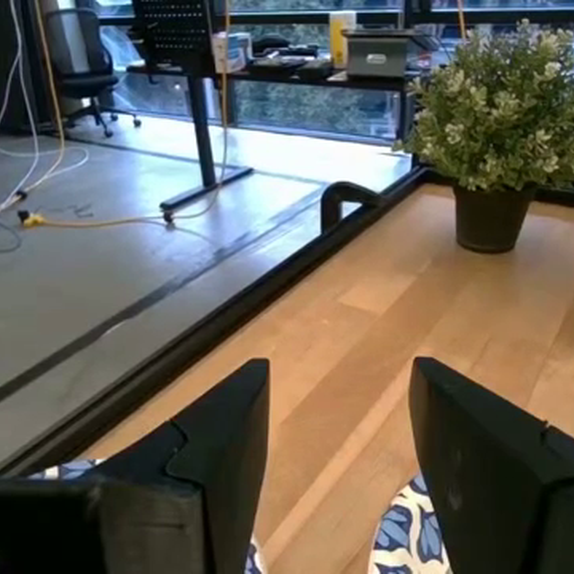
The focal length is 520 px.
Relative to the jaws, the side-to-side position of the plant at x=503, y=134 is 7 in to the right.
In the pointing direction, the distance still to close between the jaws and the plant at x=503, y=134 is 16 in.
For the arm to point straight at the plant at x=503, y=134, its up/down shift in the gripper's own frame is 1 in up.
